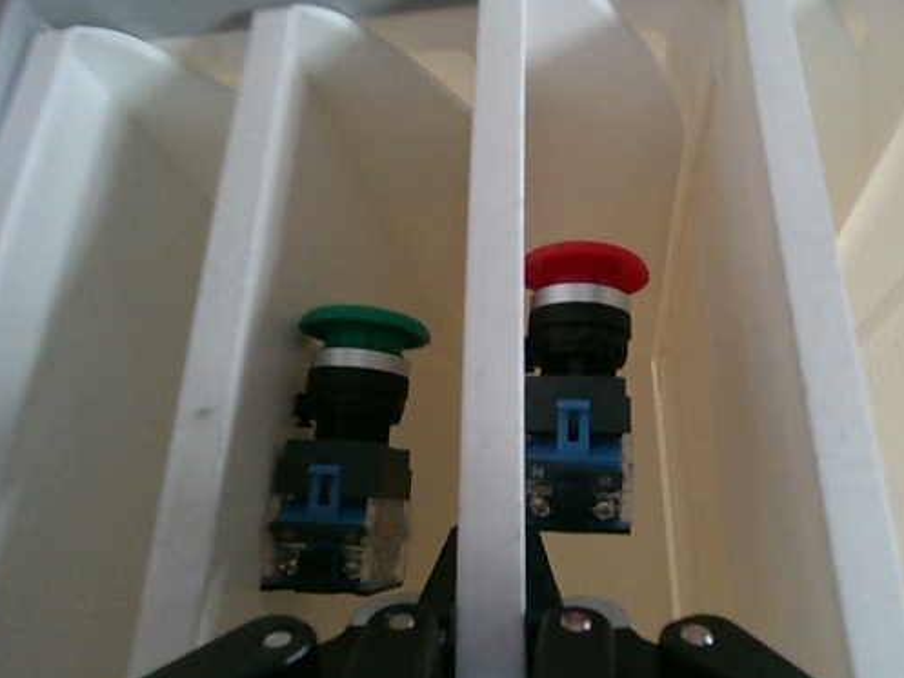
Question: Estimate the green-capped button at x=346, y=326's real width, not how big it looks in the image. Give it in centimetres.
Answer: 1.3 cm

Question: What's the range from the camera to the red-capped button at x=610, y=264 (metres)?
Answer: 0.193 m

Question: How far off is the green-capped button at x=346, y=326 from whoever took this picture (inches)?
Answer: 7.9 in

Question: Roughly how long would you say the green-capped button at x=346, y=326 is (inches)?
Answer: 1.4 in

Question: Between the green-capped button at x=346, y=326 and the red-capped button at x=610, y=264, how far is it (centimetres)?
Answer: 7.7 cm

